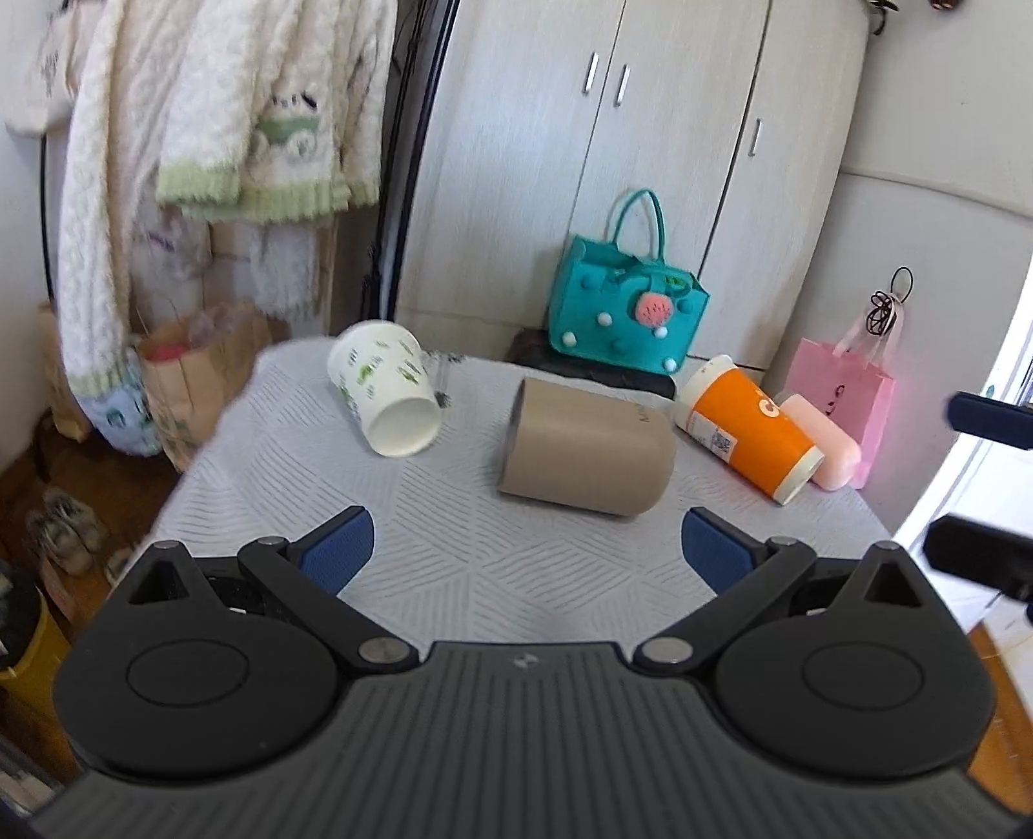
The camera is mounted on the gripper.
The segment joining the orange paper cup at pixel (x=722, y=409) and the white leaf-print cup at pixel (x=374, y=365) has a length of 28.4 centimeters.
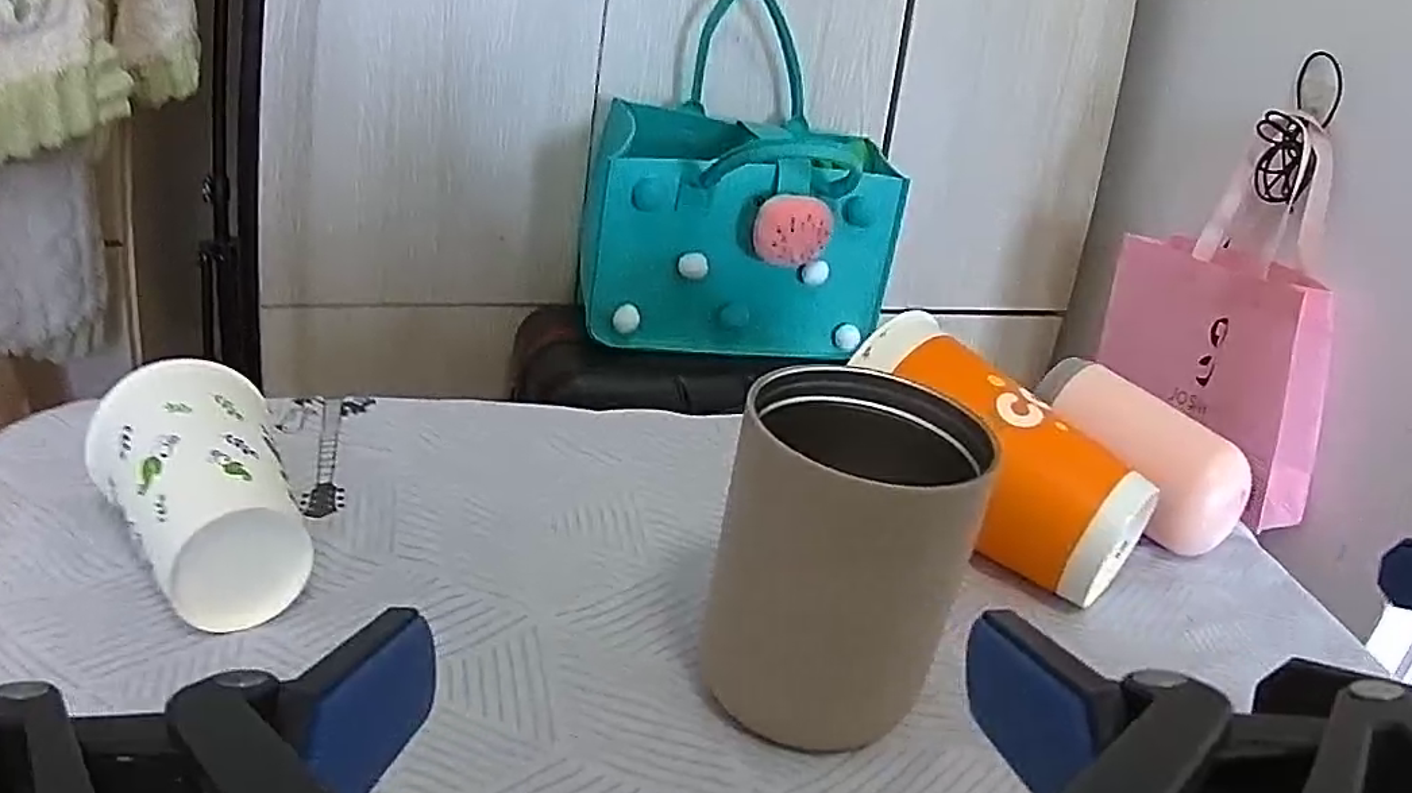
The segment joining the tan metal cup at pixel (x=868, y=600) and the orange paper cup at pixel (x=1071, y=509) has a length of 14.4 centimeters.
